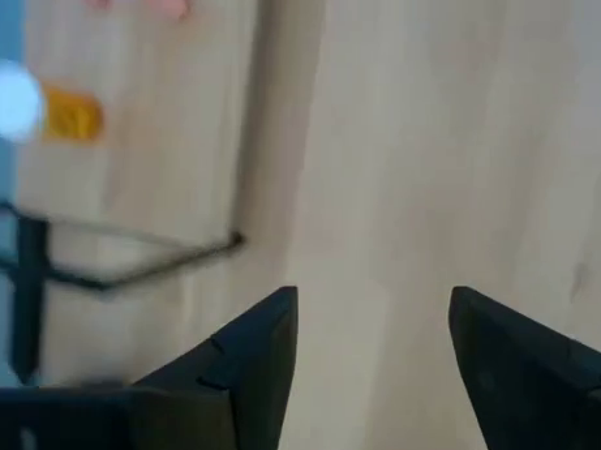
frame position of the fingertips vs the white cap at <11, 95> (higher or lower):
lower
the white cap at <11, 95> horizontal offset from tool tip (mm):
left 226
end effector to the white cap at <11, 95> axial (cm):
19.6
